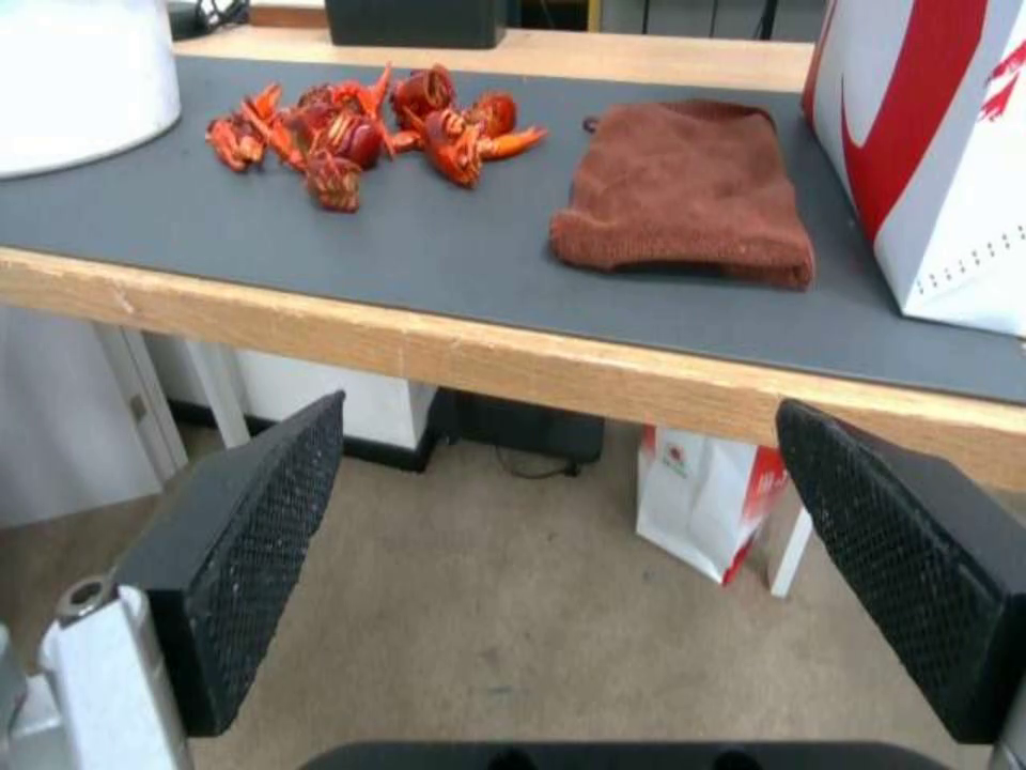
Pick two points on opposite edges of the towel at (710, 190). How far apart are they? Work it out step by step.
True size ≈ 12.9 cm
Edge pixels: (573, 177), (795, 198)
Apparent size = √((795 − 573)² + (198 − 177)²) = 223 px
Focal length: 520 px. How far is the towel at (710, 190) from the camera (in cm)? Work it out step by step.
Distance from the camera = focal length × true size ÷ apparent size = 520 × 12.9 ÷ 223 = 30.1 cm
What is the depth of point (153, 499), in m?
1.27
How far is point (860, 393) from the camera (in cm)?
20.7
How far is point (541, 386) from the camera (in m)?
0.23
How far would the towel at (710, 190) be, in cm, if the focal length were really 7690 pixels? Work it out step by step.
Distance from the camera = focal length × true size ÷ apparent size = 7690 × 12.9 ÷ 223 = 444.8 cm
